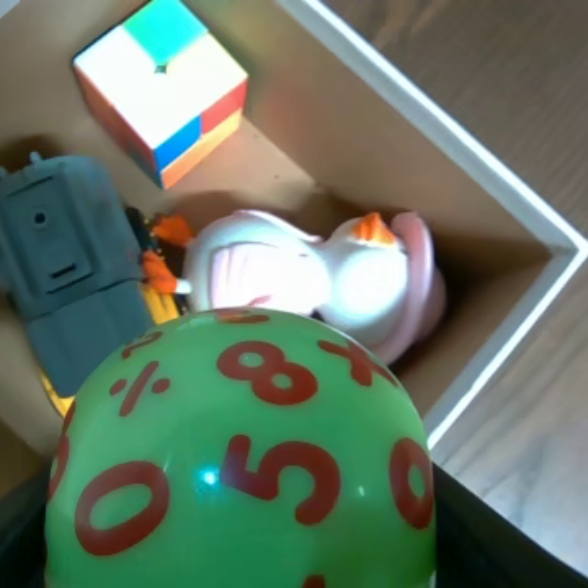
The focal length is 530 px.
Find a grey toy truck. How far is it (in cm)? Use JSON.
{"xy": [57, 263], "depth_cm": 17.5}
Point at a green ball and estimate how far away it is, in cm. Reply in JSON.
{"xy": [237, 458], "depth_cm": 6.5}
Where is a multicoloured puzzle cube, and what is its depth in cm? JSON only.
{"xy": [160, 85], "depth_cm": 20.5}
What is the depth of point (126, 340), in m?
0.175
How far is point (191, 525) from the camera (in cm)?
6.2
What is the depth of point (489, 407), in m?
0.251
